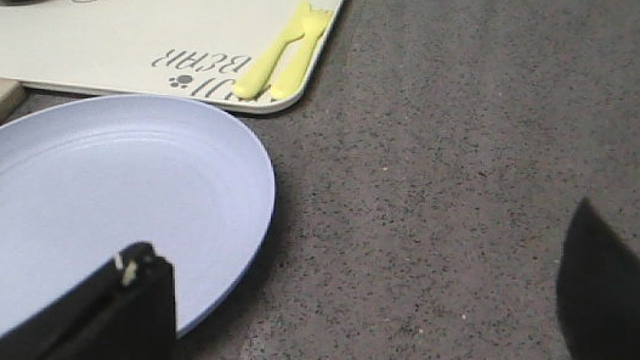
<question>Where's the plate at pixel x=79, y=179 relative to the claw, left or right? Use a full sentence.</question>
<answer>Aligning the TCP with the plate at pixel x=79, y=179 requires a shift to the left.</answer>
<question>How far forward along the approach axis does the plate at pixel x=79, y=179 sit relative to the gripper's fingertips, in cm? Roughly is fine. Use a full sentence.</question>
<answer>Along the tool axis, the plate at pixel x=79, y=179 sits beyond the tool tip by 27 centimeters.</answer>
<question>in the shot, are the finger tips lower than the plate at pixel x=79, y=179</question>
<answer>Yes.</answer>
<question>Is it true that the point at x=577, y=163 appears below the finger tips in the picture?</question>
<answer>No.</answer>
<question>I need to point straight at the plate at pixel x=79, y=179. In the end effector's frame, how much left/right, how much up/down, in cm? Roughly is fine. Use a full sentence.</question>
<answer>The alignment correction needed for the plate at pixel x=79, y=179 in the gripper's own frame is 19 centimeters to the left and 11 centimeters down.</answer>
